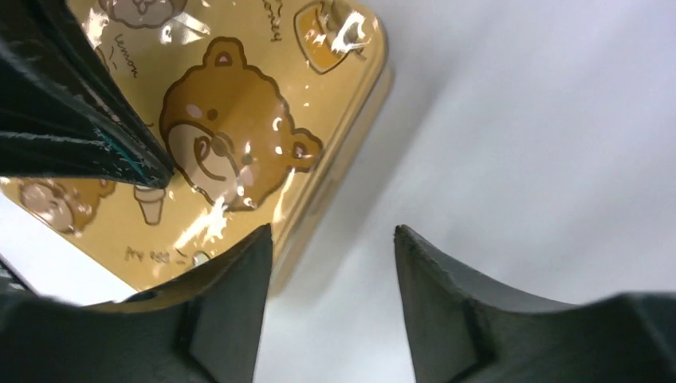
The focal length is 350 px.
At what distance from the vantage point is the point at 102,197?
187 millimetres

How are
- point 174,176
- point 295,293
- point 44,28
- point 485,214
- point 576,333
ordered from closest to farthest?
point 576,333 → point 44,28 → point 174,176 → point 485,214 → point 295,293

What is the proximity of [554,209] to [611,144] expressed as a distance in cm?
4.4

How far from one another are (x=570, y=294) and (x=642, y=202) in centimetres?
6.2

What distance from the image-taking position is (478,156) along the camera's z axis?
0.647 ft

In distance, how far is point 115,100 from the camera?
0.462 feet

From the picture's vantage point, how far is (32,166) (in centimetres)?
14.4

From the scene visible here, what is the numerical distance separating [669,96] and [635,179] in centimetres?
4.4

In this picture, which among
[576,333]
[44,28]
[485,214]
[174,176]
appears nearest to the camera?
[576,333]

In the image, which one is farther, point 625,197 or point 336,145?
point 625,197

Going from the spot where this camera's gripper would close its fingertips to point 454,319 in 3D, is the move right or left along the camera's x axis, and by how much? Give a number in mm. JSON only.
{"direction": "right", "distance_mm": 27}

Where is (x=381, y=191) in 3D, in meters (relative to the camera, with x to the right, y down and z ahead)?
(0.028, -0.001, 0.211)

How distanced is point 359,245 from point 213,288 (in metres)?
0.14

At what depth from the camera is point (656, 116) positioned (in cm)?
17.6

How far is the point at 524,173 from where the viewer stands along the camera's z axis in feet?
0.63

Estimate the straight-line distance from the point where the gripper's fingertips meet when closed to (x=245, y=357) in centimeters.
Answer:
6.2

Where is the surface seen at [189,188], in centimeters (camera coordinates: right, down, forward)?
(-7.5, -0.2, 17.4)

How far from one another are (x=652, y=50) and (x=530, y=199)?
0.09m

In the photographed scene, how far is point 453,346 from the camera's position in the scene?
0.07 metres

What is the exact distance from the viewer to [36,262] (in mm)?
281

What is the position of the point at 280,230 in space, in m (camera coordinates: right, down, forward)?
(-0.026, 0.018, 0.163)

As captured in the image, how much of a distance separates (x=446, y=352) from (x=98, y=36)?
0.22 meters

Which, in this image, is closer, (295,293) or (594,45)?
(594,45)

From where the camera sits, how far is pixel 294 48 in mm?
157

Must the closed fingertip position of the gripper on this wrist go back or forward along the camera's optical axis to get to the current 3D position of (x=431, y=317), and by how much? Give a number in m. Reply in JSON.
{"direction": "back", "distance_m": 0.058}

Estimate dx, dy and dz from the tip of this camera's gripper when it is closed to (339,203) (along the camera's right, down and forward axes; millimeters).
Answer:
(4, -10, 68)

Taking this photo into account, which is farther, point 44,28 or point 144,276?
point 144,276
